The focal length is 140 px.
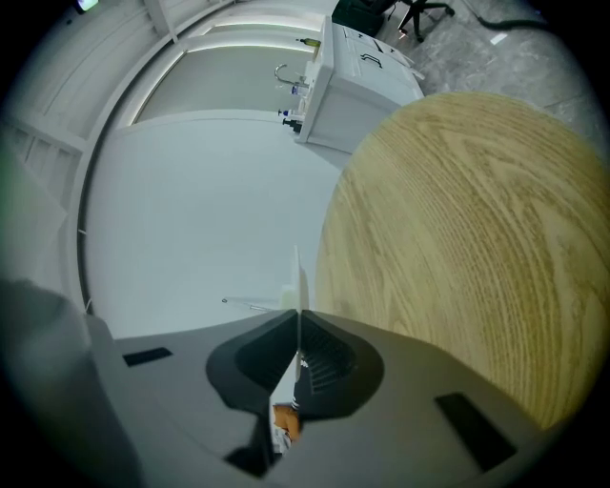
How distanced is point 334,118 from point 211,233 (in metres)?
0.90

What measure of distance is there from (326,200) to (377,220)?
680 mm

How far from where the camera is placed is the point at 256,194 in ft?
2.53

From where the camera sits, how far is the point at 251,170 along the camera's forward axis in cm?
75.8

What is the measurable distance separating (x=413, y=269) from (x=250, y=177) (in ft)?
2.81

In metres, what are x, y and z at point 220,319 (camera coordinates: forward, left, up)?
(0.752, 0.515, -0.484)

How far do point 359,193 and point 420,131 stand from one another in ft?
0.49

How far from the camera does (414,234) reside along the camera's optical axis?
0.13m

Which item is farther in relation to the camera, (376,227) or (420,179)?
(376,227)

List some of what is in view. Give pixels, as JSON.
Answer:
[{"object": "plate", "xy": [302, 282]}, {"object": "table", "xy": [458, 219]}]

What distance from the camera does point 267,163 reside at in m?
0.77

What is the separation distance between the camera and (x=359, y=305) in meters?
0.22

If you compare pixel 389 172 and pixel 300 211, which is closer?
pixel 389 172

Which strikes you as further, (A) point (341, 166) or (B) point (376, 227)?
(A) point (341, 166)

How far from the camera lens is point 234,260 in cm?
76.1

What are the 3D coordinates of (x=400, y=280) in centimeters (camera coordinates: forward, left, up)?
(14.4, -11.0, -4.5)

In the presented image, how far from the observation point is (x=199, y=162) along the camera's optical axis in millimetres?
698

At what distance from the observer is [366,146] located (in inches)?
8.96
